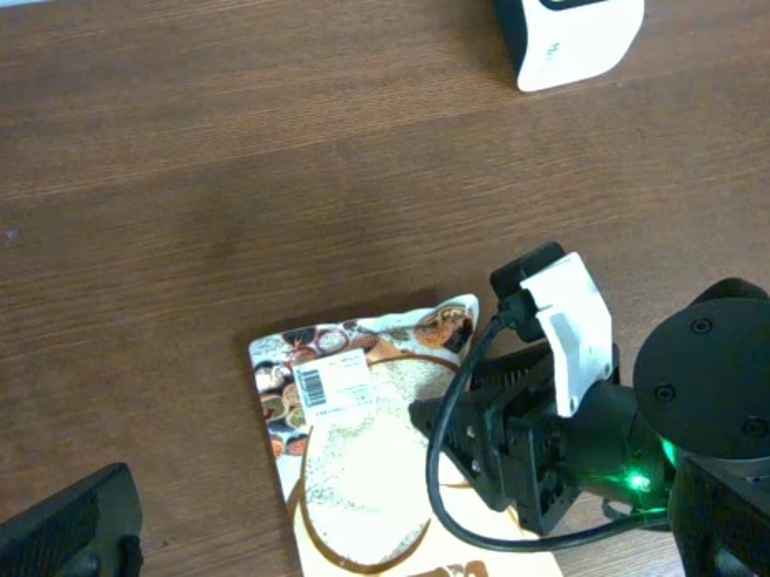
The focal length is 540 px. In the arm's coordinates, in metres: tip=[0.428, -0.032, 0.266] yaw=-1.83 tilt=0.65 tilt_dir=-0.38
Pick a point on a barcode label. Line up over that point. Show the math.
Barcode label: at (332, 378)
Where the gripper would land: (370, 427)
Error right in the image ≈ -0.027 m
Error up in the image ≈ 0.031 m
Image right, in the arm's axes = (cos(yaw), sin(yaw)) = (cos(-1.83), sin(-1.83)) = (-0.256, -0.967)
Image up, in the arm's axes = (-sin(yaw), cos(yaw)) = (0.967, -0.256)
Move = error right · image right + error up · image up = -0.027 · (-0.256, -0.967) + 0.031 · (0.967, -0.256) = (0.037, 0.018) m
Goal = tip + move = (0.428, -0.032) + (0.037, 0.018) = (0.465, -0.014) m
Length of the move = √(0.037² + 0.018²) = 0.041 m
Lined up already (within 0.02 m)? 0.041 ≥ 0.02, so no
